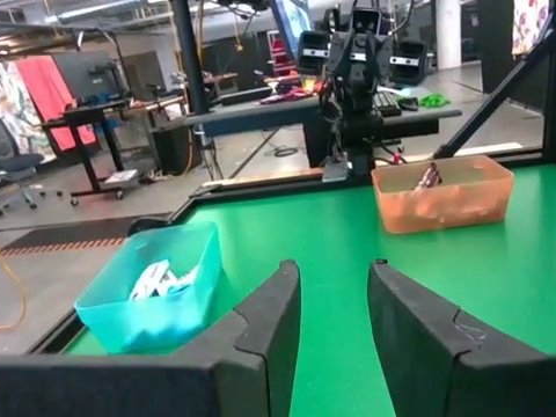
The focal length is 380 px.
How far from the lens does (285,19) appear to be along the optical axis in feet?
3.193

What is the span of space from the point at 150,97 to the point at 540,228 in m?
5.119

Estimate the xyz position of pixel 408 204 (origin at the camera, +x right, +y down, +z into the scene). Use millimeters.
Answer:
(183, -6, 514)

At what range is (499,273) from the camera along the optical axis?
402 millimetres

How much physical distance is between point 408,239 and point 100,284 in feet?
1.295

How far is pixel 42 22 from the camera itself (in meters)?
4.843

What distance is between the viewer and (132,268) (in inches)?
20.38

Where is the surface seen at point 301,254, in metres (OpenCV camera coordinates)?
(0.035, 0.065, 0.535)

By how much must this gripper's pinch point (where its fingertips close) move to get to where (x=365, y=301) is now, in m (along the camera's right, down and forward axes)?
(0.080, 0.083, 0.300)

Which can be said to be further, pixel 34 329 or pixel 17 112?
pixel 17 112

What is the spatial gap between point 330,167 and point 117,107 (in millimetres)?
3863

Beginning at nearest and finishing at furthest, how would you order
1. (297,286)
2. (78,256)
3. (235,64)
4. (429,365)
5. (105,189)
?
(429,365), (297,286), (78,256), (105,189), (235,64)

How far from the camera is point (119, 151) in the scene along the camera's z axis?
185.99 inches

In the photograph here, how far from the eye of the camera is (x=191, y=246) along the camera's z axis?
0.546 m

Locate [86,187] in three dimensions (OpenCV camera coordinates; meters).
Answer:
(-2.281, -0.254, 4.610)

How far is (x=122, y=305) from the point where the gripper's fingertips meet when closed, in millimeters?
323

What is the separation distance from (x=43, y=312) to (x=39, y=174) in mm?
3693

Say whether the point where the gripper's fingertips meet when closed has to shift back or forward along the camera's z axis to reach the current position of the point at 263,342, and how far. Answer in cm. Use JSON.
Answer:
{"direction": "back", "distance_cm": 4.6}

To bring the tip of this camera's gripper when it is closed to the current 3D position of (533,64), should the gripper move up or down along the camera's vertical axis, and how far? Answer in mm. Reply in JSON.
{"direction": "up", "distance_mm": 267}

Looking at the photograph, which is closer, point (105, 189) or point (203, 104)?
point (203, 104)

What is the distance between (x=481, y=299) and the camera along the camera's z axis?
0.371m

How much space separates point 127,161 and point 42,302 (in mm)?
2819

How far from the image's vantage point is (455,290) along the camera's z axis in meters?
0.392

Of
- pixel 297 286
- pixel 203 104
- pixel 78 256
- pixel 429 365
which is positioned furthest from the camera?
pixel 78 256

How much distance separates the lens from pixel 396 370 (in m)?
0.081

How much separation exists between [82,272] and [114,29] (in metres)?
3.734
